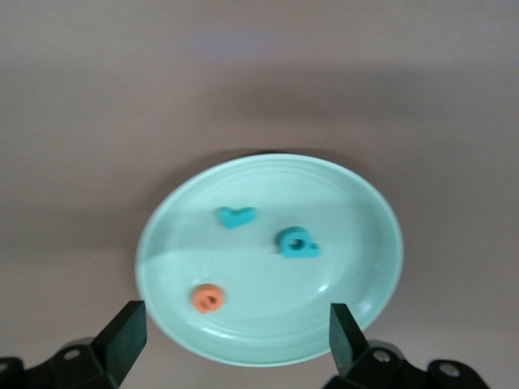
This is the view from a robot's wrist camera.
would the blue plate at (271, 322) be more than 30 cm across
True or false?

false

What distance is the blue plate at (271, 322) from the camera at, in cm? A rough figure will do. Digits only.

28

